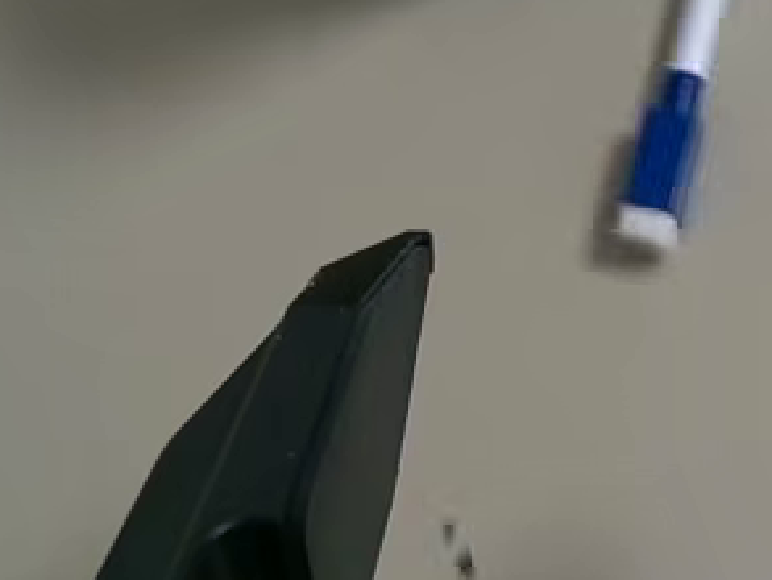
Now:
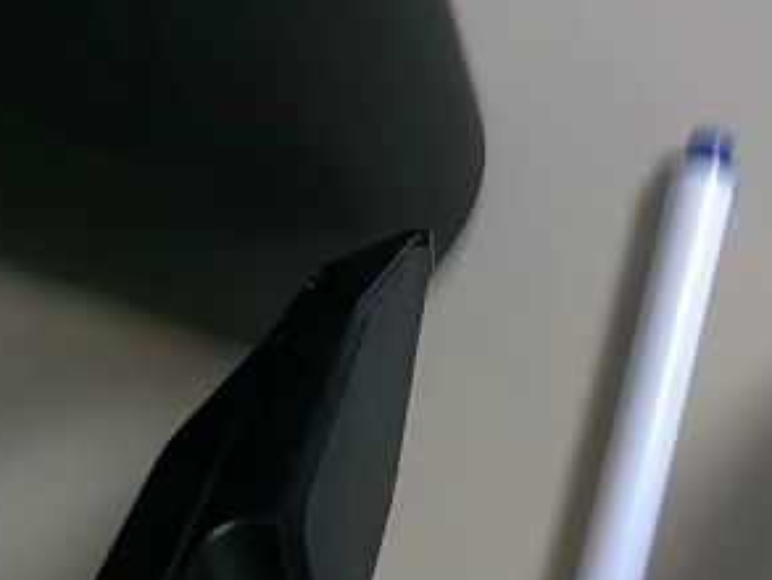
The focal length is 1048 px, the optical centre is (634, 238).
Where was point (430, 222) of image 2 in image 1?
out of view
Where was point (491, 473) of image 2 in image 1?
[621, 20]
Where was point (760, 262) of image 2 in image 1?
out of view
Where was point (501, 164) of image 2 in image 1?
out of view
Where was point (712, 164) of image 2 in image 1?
out of view
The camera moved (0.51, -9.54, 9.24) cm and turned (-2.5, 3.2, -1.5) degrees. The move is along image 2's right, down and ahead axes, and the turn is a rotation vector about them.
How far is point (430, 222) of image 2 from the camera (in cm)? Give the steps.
Same point in image 1: out of view, so can't triangulate
Depth by eye: about 14.4 cm
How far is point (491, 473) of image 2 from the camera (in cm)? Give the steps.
Same point in image 1: (621, 20)
Lens distortion: small
Corrected for the turn = (621, 20) rotated by (2.5, -3.2, 1.5) degrees = (568, -30)
Parallax in y = -30 - 473 = -503 px
Pixels from centre = -30 - 238 = -268 px
Depth = (focal length * move down - pixels from centre * move ahead) / parallax = (1048 * (-9.54) - (-268) * 9.24) / (-503) = (-9997.92 - (-2476.32)) / (-503) = -7521.6 / (-503) = 15.0 cm
